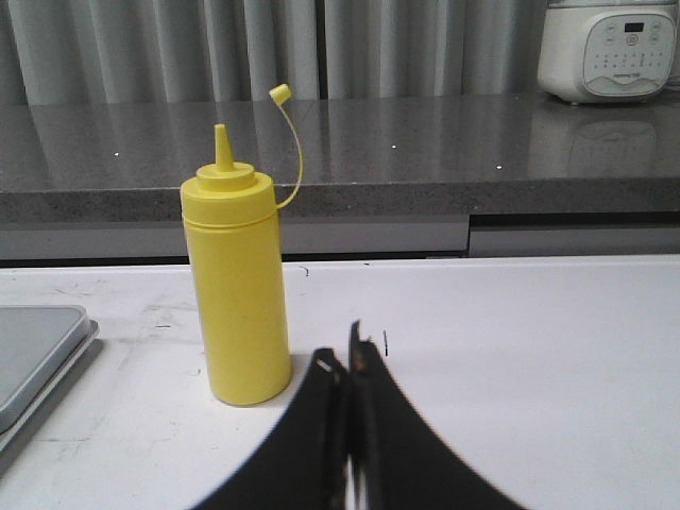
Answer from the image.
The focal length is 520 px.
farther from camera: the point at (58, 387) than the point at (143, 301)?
no

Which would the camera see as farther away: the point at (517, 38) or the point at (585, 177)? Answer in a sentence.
Between the point at (517, 38) and the point at (585, 177), the object deeper in the scene is the point at (517, 38).

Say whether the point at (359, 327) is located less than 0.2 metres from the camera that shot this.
no

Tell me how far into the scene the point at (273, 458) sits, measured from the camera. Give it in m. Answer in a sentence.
The point at (273, 458) is at a depth of 0.072 metres.

